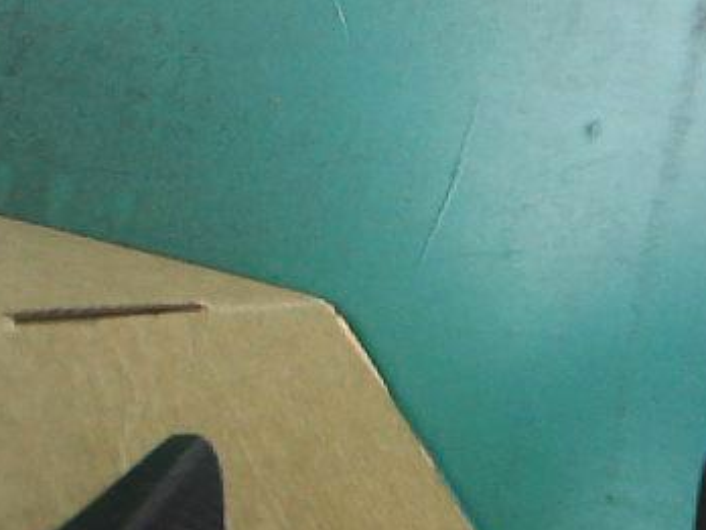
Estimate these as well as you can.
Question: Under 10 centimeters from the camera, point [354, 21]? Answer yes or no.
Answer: no

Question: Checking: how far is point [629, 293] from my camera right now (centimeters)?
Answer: roughly 25 centimeters

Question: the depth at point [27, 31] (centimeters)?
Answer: roughly 31 centimeters

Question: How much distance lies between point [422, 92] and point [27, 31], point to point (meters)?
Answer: roughly 0.12 meters

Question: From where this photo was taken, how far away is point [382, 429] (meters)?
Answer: roughly 0.25 meters

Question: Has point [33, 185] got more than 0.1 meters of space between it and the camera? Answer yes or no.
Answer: yes

